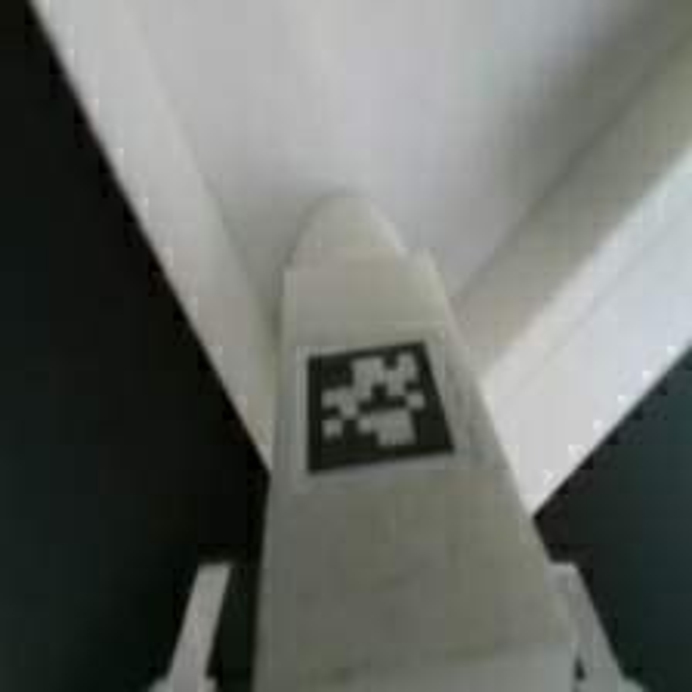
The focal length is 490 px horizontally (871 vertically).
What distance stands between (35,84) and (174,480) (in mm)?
68

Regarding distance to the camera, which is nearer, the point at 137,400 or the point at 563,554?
the point at 137,400

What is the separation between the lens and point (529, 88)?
5.06 inches

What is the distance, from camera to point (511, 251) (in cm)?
13.5

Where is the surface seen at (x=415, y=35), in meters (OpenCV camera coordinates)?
(0.016, -0.043, 0.122)

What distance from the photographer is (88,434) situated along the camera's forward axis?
0.137m

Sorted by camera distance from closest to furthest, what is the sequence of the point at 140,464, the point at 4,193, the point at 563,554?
the point at 4,193 < the point at 140,464 < the point at 563,554

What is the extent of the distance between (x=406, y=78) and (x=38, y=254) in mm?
97

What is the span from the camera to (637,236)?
4.43 inches

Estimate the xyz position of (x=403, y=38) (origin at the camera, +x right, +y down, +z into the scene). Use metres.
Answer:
(0.013, -0.042, 0.122)

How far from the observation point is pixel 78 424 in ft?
0.446

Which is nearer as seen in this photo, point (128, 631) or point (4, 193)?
point (4, 193)

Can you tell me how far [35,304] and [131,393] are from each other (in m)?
0.026

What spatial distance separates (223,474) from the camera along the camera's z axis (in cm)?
14.5

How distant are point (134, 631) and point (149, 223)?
88mm

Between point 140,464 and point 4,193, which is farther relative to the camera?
point 140,464

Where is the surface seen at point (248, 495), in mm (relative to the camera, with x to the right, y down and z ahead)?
(-31, 26, 148)

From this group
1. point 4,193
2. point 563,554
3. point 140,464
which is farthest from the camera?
point 563,554

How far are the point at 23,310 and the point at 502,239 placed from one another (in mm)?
129

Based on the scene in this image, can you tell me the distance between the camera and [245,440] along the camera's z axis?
14.4 centimetres

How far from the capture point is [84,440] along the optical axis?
137 mm

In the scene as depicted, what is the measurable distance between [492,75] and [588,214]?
3.1 centimetres

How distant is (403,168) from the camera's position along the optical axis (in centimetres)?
13.0
